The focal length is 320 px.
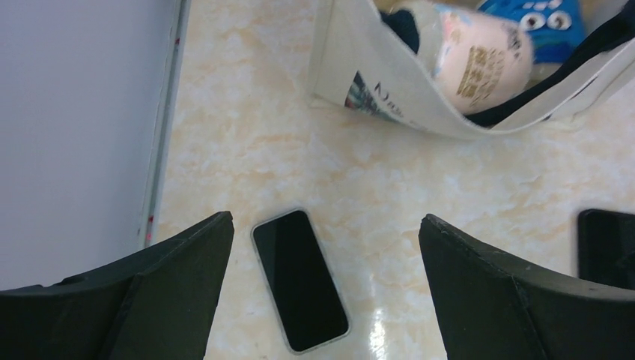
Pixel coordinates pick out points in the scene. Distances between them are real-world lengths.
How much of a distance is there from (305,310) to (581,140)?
0.38 metres

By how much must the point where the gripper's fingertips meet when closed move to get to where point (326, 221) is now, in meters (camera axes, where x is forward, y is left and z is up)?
(0.240, -0.004, -0.030)

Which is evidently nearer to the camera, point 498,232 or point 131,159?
point 498,232

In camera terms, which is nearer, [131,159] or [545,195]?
[545,195]

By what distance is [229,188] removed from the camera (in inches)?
16.35

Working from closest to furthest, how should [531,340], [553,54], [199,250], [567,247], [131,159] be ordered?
[531,340] → [199,250] → [553,54] → [567,247] → [131,159]

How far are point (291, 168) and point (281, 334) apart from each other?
0.639 ft

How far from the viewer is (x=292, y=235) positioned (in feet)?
1.24

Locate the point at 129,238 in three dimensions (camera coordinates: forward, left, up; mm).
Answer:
(429, 258, -77)

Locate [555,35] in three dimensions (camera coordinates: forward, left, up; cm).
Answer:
(30.7, -22.4, 13.8)

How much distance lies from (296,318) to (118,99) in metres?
0.35

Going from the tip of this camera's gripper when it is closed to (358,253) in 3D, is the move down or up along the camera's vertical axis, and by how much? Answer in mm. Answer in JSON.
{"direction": "down", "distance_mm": 66}

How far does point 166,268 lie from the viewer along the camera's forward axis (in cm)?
8.9

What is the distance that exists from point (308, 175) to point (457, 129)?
230 mm

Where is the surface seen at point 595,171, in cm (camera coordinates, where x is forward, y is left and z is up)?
(37.2, -31.8, 1.0)

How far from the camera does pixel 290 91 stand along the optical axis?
0.45m

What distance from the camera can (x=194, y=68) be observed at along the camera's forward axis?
0.48 metres

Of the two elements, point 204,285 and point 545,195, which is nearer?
point 204,285

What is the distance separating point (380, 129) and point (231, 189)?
20.6 centimetres

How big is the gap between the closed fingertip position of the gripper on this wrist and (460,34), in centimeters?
20.8

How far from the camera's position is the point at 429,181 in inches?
15.37

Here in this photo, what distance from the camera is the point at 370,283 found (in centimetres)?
36.4

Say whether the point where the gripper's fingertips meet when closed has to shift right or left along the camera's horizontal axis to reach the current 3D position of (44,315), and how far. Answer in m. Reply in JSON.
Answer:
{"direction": "left", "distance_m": 0.044}

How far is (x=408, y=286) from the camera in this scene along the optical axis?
1.176 ft

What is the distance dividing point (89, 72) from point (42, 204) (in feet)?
0.53

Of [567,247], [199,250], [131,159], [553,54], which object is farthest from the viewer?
[131,159]

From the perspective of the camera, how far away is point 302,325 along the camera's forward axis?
1.148 feet
